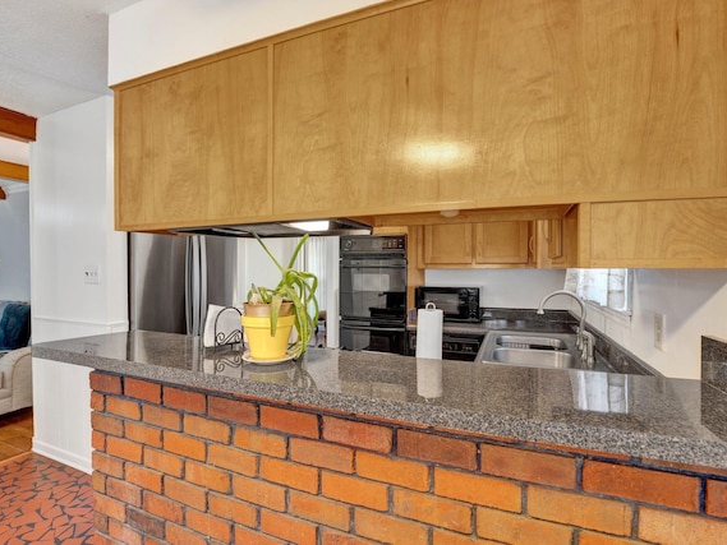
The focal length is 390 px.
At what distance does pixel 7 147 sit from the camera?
3.89 metres

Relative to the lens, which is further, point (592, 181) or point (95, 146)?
point (95, 146)

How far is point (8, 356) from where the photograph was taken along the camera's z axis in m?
3.82

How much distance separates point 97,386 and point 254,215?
78 cm

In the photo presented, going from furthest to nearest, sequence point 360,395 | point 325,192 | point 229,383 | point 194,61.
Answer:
point 194,61 → point 325,192 → point 229,383 → point 360,395

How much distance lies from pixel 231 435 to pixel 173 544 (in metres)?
0.43

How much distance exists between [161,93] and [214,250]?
72.8 inches

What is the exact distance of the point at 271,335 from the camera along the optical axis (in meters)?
1.05

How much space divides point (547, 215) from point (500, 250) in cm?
234

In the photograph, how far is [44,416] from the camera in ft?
10.1

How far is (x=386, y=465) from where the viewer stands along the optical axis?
34.6 inches

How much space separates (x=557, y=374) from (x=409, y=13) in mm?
1043

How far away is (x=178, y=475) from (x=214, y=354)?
1.21 feet

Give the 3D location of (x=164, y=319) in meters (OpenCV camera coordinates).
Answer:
(-1.50, 0.36, 3.00)

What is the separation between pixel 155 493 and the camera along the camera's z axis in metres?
1.22

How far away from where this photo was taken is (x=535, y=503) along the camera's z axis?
74 centimetres

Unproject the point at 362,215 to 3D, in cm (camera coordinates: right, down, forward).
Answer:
(0, -17, 117)

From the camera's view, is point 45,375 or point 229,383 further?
point 45,375

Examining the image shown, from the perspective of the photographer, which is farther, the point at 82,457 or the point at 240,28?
the point at 82,457

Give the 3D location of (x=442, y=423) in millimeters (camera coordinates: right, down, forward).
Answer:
(144, 271, 694)

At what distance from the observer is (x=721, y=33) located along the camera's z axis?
2.62ft

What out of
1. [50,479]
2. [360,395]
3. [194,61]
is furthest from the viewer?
[50,479]

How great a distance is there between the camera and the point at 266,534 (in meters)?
1.02
